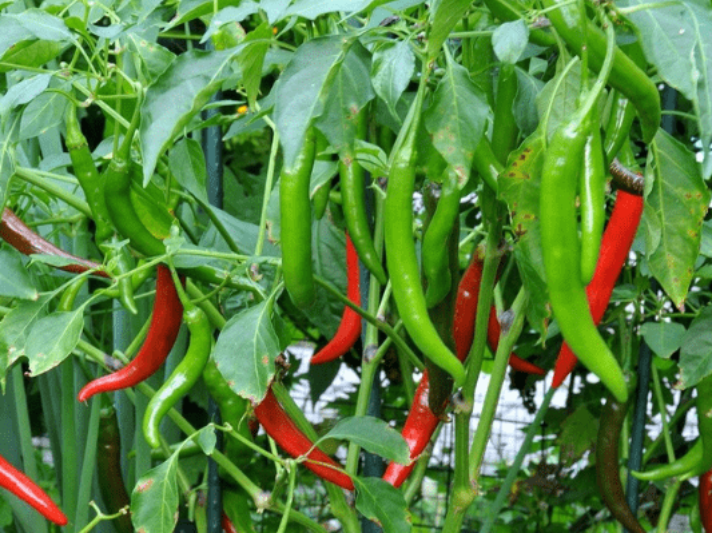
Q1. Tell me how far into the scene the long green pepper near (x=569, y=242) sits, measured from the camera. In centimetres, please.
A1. Around 65.0cm.

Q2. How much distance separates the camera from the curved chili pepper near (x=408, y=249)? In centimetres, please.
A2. It's roughly 71.4cm from the lens.

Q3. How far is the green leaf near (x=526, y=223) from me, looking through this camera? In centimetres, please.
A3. 71.5cm.

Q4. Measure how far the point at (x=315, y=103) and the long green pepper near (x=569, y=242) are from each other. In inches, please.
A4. The distance is about 4.8in.

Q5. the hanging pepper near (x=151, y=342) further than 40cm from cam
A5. Yes

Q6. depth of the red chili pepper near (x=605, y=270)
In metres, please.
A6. Depth: 0.915m.

